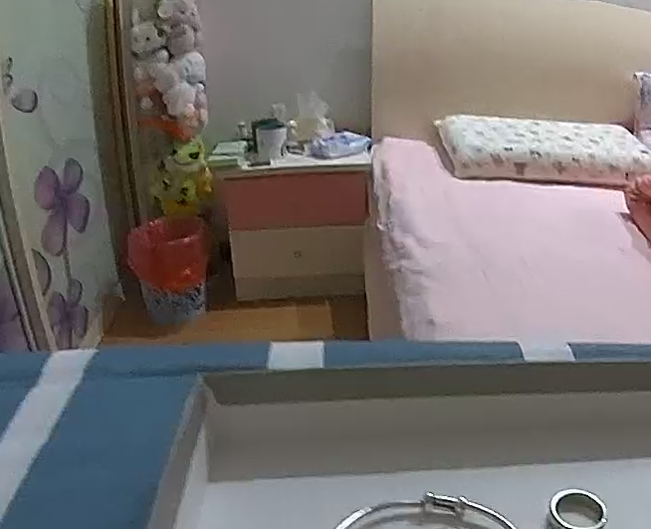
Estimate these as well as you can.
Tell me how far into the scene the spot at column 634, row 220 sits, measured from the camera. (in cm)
Approx. 143.6cm
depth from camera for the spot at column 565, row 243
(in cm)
Approx. 128.2cm
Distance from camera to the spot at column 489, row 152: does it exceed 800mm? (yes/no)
Yes
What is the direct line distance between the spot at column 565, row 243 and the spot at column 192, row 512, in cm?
Approx. 123.3cm
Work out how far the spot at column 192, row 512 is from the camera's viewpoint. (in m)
Approx. 0.200m
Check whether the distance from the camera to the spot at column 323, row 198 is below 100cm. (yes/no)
No
